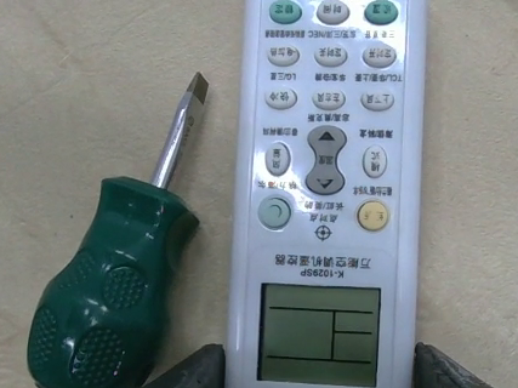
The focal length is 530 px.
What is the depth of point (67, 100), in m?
0.16
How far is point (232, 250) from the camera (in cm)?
13.9
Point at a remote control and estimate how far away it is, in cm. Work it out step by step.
Location: (322, 311)
Opposite edges: (235, 199), (418, 208)
Size in the image = √((418 - 235)² + (208 - 199)²) = 183 px
True size ≈ 4.7 cm
Distance = focal length × true size / size in the image = 530 × 4.7 / 183 = 13.6 cm
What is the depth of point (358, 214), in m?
0.13
